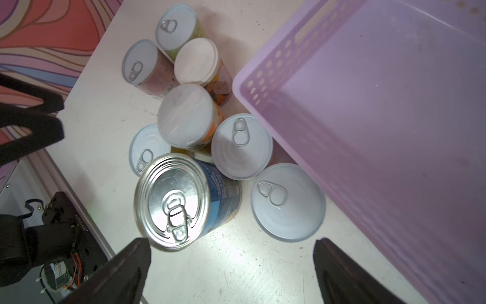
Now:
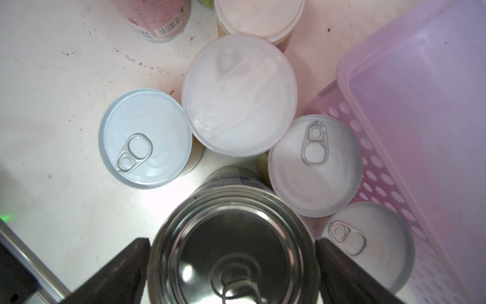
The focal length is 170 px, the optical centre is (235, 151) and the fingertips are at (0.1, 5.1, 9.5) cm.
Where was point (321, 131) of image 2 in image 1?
[243, 123]
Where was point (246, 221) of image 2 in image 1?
[176, 172]
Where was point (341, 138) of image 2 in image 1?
[257, 126]
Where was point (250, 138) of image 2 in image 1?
[189, 134]
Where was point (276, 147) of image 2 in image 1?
[215, 139]
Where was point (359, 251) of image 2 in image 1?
[282, 202]
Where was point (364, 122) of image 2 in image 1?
[253, 112]
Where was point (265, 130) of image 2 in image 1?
[197, 128]
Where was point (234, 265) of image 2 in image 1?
[172, 197]
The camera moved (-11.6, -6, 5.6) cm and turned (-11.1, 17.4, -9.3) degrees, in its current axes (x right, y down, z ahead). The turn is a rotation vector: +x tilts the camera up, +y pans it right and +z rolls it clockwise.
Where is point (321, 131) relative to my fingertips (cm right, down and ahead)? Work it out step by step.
Same point in image 1: (243, 123)
Lens distortion: small
Without the rotation = (243, 123) rotated by (11.1, -17.4, 9.3) degrees = (197, 84)
Disparity in x = 197 - 321 = -124 px
Pixels from centre = 197 - 235 = -38 px
Depth = (focal length · move right - pixels from centre · move ahead) / disparity = (170 · (-11.6) - (-38) · 5.6) / (-124) = (-1972 - (-212.8)) / (-124) = -1759.2 / (-124) = 14.2 cm
Right of the camera = (x - centre x) · depth / focal length = (321 - 235) · 14.2 / 170 = 7.2 cm
Down from the camera = (y - centre y) · depth / focal length = (131 - 151) · 14.2 / 170 = -1.7 cm
Offset = (right, down, depth) - fingertips = (7.2, -1.7, 14.2) - (0.1, 5.1, 9.5) = (7.1, -6.8, 4.7) cm
Between the fingers? no
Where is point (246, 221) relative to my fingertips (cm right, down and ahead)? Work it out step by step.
Same point in image 1: (176, 172)
Lens distortion: small
Without the rotation = (176, 172) rotated by (11.1, -17.4, 9.3) degrees = (109, 123)
Disparity in x = 109 - 246 = -137 px
Pixels from centre = 109 - 235 = -126 px
Depth = (focal length · move right - pixels from centre · move ahead) / disparity = (170 · (-11.6) - (-126) · 5.6) / (-137) = (-1972 - (-705.6)) / (-137) = -1266.4 / (-137) = 9.2 cm
Right of the camera ≈ 0.6 cm
Down from the camera ≈ 3.5 cm
Offset = (right, down, depth) - fingertips = (0.6, 3.5, 9.2) - (0.1, 5.1, 9.5) = (0.5, -1.6, -0.3) cm
Between the fingers? maybe
